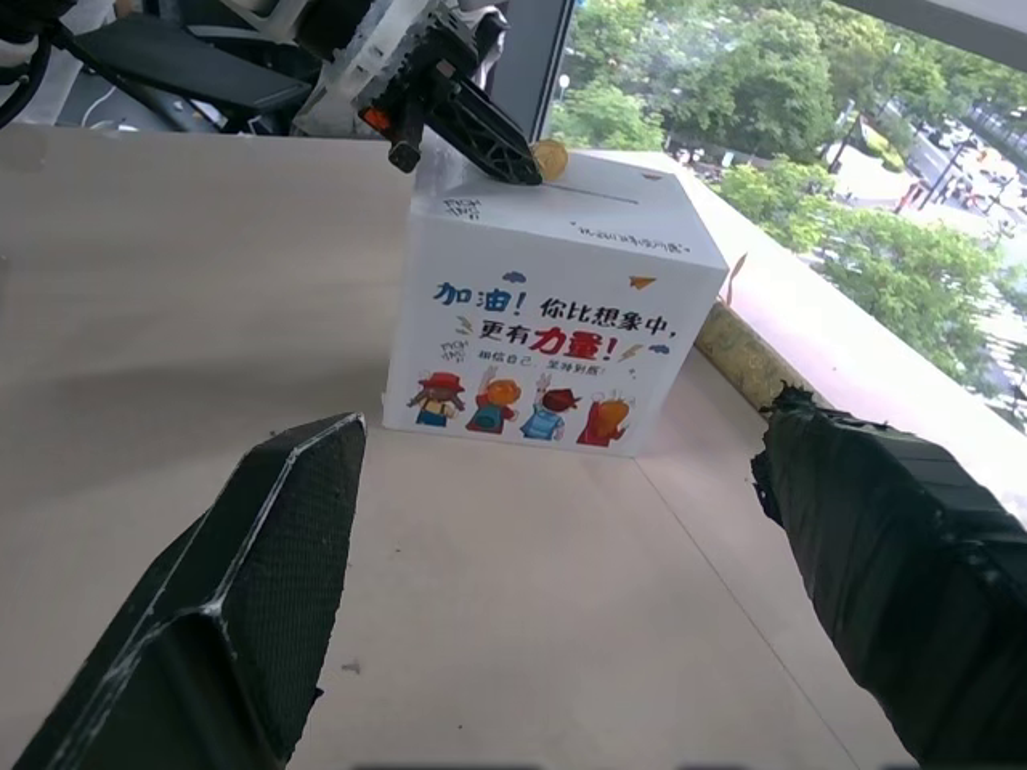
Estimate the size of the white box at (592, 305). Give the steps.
Real span ≈ 16.8 cm
Edges: (403, 280), (702, 321)
Apparent span = sqrt((702 - 403)^2 + (321 - 280)^2) = 302 px
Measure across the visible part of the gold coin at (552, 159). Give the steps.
Real span ≈ 2.2 cm
Edges: (544, 140), (560, 176)
Apparent span = sqrt((560 - 544)^2 + (176 - 140)^2) = 39 px
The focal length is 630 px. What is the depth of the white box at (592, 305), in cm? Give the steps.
Depth = focal length * real span / apparent span = 630 * 16.8 / 302 = 35.0 cm
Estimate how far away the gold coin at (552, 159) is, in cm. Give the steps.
Depth = focal length * real span / apparent span = 630 * 2.2 / 39 = 35.5 cm
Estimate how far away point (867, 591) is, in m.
0.07
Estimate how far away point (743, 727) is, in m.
0.29
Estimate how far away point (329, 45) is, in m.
0.29
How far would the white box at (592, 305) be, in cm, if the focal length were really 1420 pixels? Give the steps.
Depth = focal length * real span / apparent span = 1420 * 16.8 / 302 = 79.0 cm
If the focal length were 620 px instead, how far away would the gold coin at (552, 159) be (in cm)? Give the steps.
Depth = focal length * real span / apparent span = 620 * 2.2 / 39 = 35.0 cm
